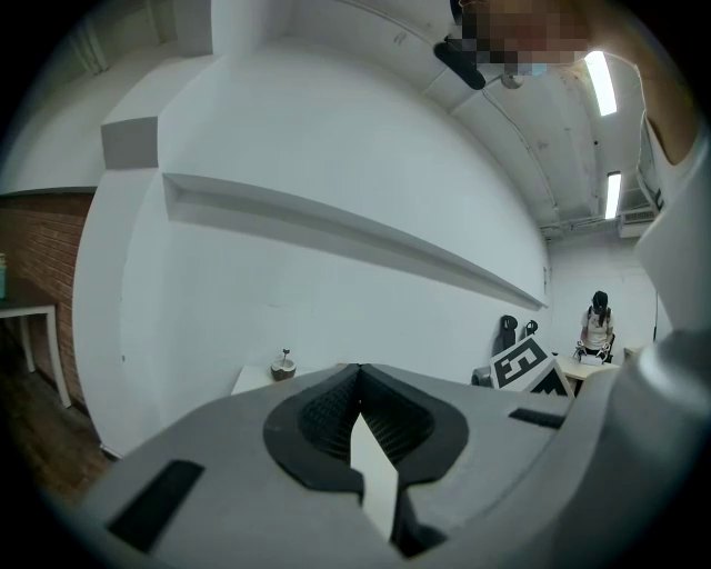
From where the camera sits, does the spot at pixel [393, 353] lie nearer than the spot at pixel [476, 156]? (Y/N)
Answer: Y
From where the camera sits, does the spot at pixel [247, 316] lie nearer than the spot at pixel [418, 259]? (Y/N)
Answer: Y
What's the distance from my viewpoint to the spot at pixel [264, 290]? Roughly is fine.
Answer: 68 cm
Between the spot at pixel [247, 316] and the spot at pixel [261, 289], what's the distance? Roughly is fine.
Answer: 14 cm
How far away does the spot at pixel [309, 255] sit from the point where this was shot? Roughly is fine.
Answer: 77 cm
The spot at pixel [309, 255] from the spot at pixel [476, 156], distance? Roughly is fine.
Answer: 189 cm
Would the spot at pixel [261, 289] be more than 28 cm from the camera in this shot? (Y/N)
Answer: Y
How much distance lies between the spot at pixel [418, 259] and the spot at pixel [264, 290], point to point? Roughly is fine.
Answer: 88 cm
